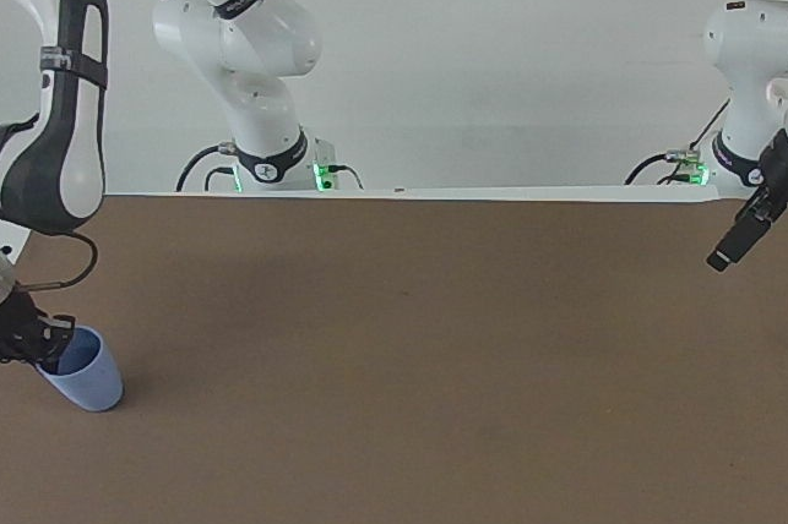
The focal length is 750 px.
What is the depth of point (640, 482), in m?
0.952
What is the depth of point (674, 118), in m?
1.892
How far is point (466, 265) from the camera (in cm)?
116.3
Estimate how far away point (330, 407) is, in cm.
101.1
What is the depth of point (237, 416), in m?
0.999
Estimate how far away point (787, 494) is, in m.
0.944
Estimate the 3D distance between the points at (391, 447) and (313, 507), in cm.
12.2
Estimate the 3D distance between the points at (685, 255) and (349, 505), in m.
0.635
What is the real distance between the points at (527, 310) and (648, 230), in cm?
25.9
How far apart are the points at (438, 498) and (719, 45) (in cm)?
78.0
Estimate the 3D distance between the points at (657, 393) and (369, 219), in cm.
53.5
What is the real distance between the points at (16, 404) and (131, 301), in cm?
20.4
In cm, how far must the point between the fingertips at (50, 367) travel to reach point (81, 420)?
8.1
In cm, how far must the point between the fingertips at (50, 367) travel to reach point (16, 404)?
10.2
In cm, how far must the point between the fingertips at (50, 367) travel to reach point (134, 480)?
17.9
